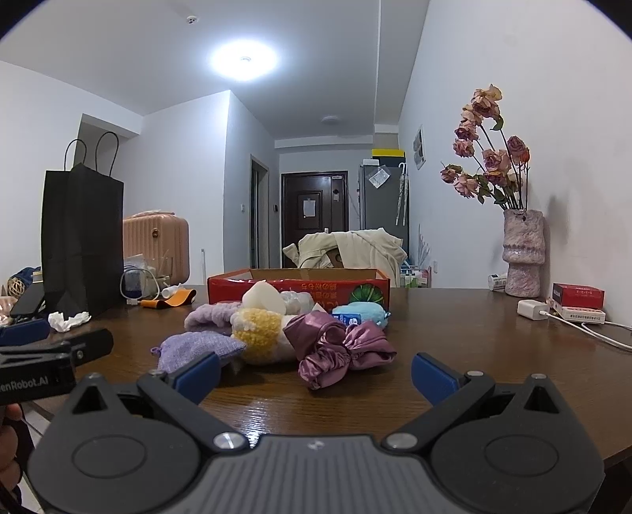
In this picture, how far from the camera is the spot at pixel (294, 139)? 446.7 centimetres
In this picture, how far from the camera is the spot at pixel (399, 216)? 310.0 centimetres
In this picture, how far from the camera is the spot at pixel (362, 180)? 311.8 centimetres
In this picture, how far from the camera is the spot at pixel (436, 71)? 140.9 centimetres
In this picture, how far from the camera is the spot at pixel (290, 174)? 486.1 centimetres
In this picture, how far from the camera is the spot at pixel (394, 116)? 317.7 centimetres
